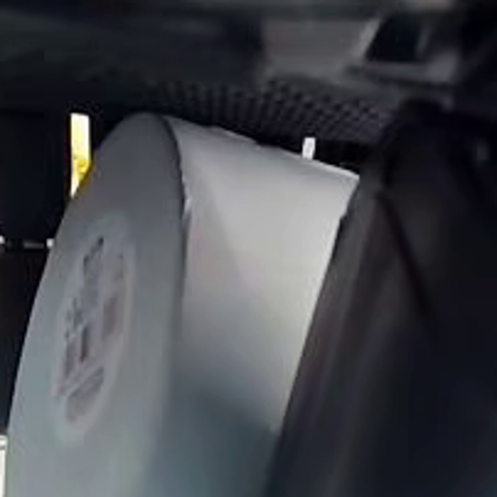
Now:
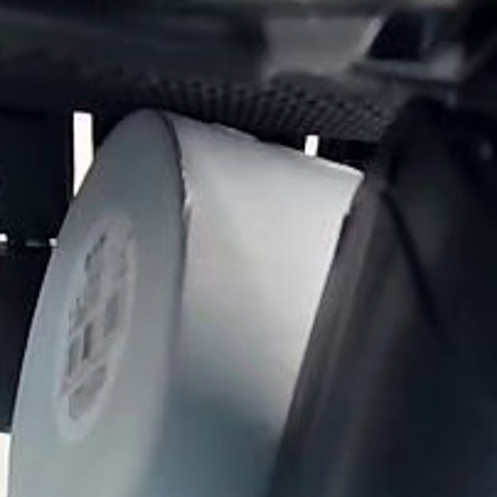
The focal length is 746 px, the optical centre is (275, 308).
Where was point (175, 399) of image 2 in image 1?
moved
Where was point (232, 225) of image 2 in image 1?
moved
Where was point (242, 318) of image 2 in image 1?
moved
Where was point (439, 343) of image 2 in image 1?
on the gripper
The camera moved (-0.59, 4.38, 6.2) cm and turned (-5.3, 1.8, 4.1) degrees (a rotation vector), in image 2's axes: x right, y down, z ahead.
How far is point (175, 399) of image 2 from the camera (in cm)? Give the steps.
In image 1: it moved, so can't triangulate
Depth by eye ≈ 8.7 cm
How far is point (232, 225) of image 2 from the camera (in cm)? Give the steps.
In image 1: it moved, so can't triangulate
Depth by eye ≈ 9.4 cm
